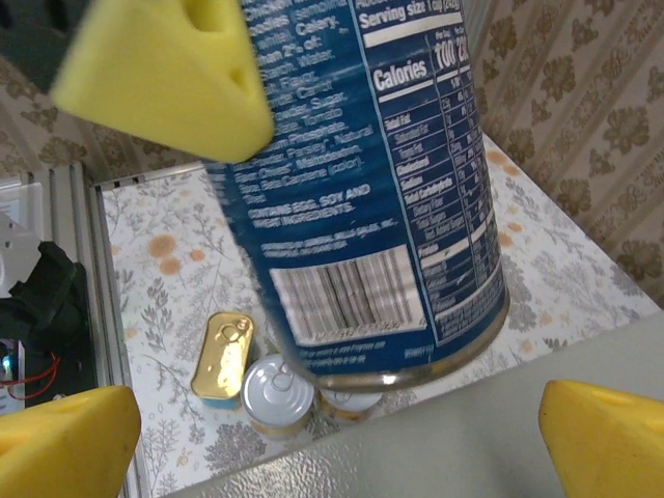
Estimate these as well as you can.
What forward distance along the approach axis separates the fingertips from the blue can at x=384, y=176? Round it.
0.02 metres.
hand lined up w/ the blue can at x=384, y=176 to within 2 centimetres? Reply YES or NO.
NO.
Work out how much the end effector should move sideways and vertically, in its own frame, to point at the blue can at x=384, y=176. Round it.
0.01 metres to the right, then 0.05 metres up.
